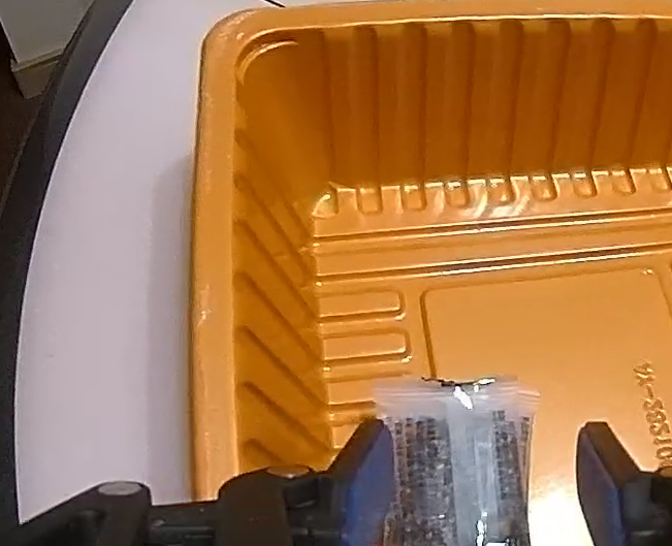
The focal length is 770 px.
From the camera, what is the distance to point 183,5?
0.35 meters

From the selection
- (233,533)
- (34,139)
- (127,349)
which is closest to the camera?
(233,533)

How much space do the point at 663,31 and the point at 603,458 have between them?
0.589 ft

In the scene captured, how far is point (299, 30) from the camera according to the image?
237 mm

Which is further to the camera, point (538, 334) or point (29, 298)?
point (29, 298)

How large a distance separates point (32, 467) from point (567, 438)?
177 millimetres

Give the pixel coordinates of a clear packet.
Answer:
(457, 507)

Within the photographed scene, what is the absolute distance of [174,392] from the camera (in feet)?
0.83

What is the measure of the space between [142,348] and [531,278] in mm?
137

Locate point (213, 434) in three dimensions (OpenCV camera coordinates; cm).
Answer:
(-2.9, 3.6, 17.1)

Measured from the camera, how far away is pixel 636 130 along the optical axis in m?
0.27

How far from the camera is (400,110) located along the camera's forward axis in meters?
0.26

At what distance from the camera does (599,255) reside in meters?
0.27

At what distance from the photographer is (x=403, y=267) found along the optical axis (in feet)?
0.87

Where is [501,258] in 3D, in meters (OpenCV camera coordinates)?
(0.058, -0.005, 0.266)

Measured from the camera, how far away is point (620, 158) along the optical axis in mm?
279

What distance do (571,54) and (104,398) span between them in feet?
0.65

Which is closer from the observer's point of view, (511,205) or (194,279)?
(194,279)
